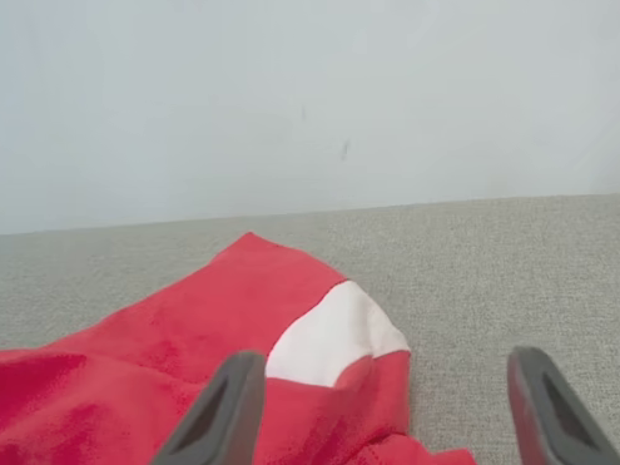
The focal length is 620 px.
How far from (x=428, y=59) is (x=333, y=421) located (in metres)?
0.456

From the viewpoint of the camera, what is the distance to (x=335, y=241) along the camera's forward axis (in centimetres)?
38.9

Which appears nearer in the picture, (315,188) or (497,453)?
(497,453)

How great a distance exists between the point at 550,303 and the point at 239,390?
0.723 feet

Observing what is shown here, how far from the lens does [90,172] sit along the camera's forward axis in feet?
2.246

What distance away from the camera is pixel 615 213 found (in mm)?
372

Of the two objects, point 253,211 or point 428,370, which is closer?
point 428,370

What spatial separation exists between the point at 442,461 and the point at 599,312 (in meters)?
0.132

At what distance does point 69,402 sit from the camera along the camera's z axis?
19.3 centimetres

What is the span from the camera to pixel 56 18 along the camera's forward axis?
63.5 centimetres

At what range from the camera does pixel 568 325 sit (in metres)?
0.261

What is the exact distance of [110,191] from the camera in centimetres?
68.7

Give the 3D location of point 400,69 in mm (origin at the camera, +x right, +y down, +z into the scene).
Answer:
(82, -143, 580)

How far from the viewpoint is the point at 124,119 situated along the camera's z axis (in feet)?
2.154

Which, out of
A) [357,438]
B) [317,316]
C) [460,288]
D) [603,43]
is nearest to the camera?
[357,438]

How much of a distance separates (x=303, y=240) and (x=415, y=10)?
27.0 centimetres

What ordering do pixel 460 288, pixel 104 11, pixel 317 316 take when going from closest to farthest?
pixel 317 316 < pixel 460 288 < pixel 104 11

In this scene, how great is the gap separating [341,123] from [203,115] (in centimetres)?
13.1

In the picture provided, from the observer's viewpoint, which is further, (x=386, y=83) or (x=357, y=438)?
(x=386, y=83)

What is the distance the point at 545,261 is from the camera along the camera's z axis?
0.319 meters

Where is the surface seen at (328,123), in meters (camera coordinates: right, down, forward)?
(0.020, -0.100, 0.613)

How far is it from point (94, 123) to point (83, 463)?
52.7 cm

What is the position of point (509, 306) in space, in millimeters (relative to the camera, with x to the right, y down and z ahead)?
(94, 34, 283)
